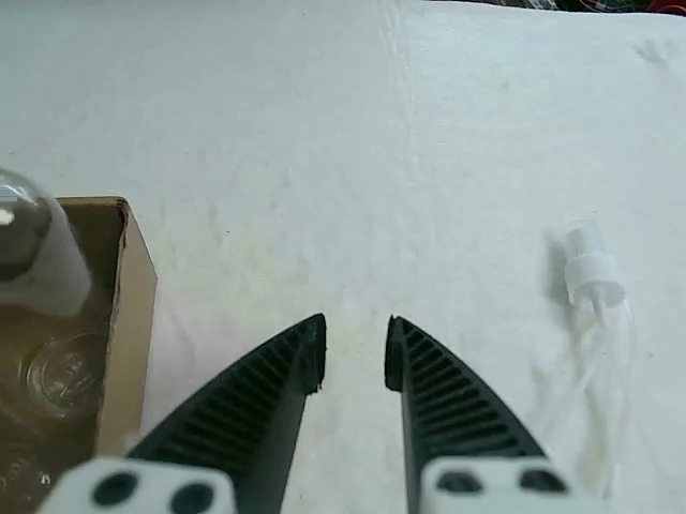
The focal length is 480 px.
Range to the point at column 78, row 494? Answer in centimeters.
6.9 cm.
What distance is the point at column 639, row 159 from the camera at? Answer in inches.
11.7 in.
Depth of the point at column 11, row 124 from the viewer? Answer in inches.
10.2 in.
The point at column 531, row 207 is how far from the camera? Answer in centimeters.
26.5 cm.
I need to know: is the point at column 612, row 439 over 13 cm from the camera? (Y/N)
Y.
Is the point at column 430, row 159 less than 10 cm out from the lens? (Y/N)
N.
